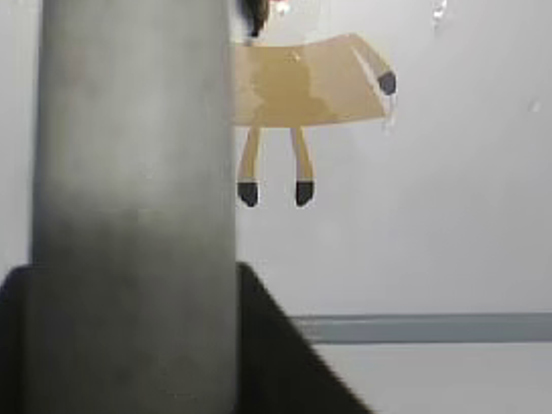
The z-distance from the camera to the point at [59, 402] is 9.0 cm.
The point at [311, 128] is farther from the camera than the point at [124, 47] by 19.6 cm.
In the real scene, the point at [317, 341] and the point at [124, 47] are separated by 21.1 cm, point to point.
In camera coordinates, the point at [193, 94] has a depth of 9.1 cm.
